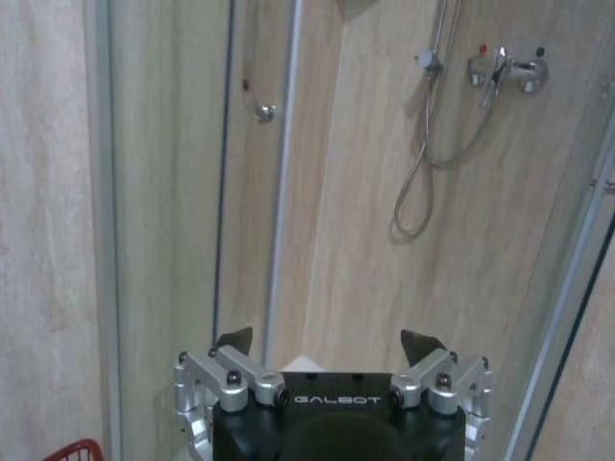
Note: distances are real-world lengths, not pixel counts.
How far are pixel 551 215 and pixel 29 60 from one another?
47.88 inches

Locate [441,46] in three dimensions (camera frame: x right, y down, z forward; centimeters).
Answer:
(41.9, -45.5, 101.0)

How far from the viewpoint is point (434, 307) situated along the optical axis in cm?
110.9

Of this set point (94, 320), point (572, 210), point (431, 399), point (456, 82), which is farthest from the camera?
point (456, 82)

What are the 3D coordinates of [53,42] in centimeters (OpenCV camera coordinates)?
(-45.4, -25.4, 55.6)

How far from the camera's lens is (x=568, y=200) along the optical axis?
850 mm

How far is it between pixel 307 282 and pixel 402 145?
1.989 ft

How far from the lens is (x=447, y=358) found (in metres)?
0.145

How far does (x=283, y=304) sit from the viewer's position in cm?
131.3

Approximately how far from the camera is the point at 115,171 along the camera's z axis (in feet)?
2.097

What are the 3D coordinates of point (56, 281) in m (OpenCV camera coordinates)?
(-0.524, 0.072, 0.647)

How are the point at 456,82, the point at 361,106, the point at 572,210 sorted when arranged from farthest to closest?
1. the point at 361,106
2. the point at 456,82
3. the point at 572,210

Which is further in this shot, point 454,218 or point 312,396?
point 454,218

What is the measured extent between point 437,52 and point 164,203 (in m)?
0.890

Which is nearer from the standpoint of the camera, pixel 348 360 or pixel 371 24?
pixel 371 24

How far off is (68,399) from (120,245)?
0.305 m

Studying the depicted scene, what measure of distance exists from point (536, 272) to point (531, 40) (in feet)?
1.606

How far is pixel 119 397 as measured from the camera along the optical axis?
0.747 m

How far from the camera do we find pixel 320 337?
4.660 ft

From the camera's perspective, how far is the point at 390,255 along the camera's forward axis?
1.180 m

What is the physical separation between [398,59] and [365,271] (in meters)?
0.594

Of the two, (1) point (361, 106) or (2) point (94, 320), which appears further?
(1) point (361, 106)

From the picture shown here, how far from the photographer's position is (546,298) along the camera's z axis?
35.36 inches
